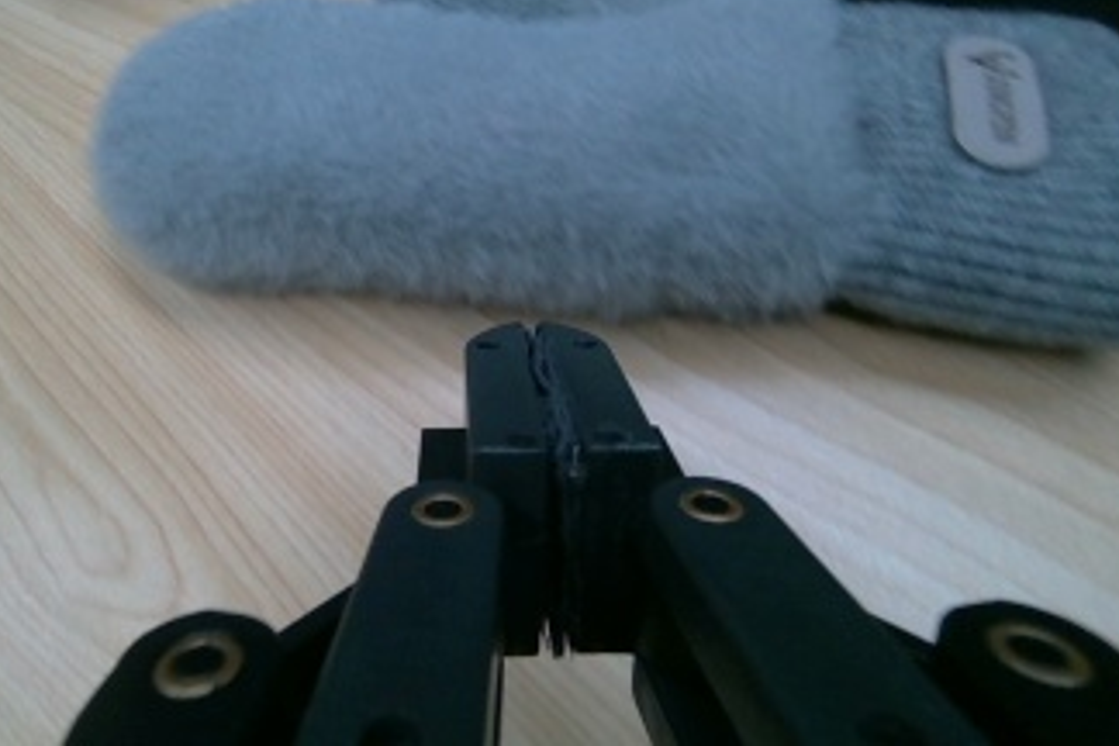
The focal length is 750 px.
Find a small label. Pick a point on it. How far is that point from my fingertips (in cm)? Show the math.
Where the fingertips would meet: pixel (524, 374), depth ≈ 11.2 cm
Small label: pixel (996, 108), depth ≈ 14.0 cm
Forward = object depth − fingertip depth = 14.0 − 11.2 = 2.8 cm
Right of the fingertips ≈ 9.1 cm
Down from the fingertips ≈ -4.8 cm
Total distance = √(forward² + right² + down²) = √(2.8² + 9.1² + (-4.8)²) = 10.7 cm
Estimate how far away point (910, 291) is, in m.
0.142
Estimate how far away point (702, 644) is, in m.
0.058
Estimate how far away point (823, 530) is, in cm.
13.6
